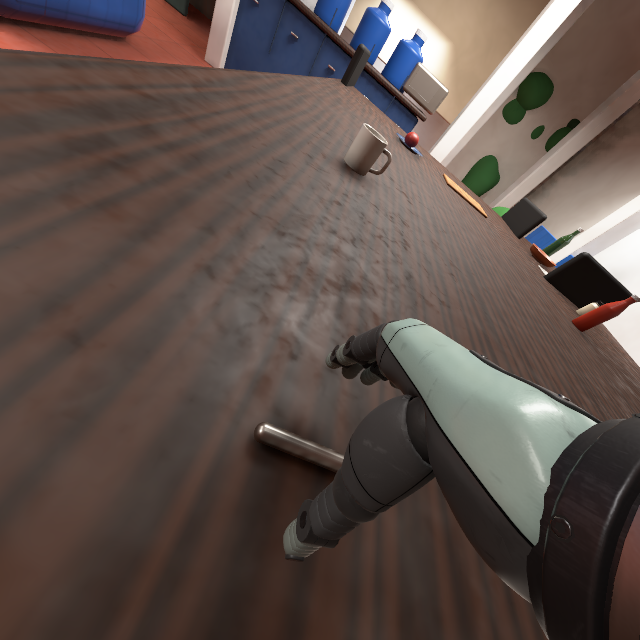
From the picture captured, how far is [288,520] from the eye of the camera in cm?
17.8

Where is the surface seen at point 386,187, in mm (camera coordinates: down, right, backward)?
(-412, 207, -825)

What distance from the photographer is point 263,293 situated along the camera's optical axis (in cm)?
28.6

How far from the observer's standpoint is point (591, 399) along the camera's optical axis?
2.289 feet

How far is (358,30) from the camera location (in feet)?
8.90

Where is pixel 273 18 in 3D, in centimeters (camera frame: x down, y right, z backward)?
(-295.7, -45.6, -260.1)

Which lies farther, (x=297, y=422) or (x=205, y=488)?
(x=297, y=422)

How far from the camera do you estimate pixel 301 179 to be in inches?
20.19

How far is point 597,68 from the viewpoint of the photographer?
11.571ft

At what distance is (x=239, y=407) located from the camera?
0.20 meters

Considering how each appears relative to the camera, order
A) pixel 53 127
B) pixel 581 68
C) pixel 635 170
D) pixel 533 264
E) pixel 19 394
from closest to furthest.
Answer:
pixel 19 394 → pixel 53 127 → pixel 533 264 → pixel 635 170 → pixel 581 68

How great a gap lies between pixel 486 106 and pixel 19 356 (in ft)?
12.84

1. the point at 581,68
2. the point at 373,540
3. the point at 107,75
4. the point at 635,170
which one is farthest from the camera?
the point at 581,68

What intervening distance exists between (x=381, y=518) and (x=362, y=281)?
298mm

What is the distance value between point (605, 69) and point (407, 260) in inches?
222.31

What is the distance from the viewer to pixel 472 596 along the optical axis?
0.22 meters

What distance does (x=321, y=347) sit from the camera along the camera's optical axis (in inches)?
11.24

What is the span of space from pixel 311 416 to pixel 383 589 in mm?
125

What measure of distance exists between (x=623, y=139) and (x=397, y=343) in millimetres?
5814

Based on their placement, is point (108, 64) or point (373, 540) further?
point (108, 64)

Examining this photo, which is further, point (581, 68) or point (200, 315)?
point (581, 68)

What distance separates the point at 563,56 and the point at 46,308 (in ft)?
19.44

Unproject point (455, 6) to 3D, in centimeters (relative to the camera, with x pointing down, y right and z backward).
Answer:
(-361.6, 156.3, -305.8)
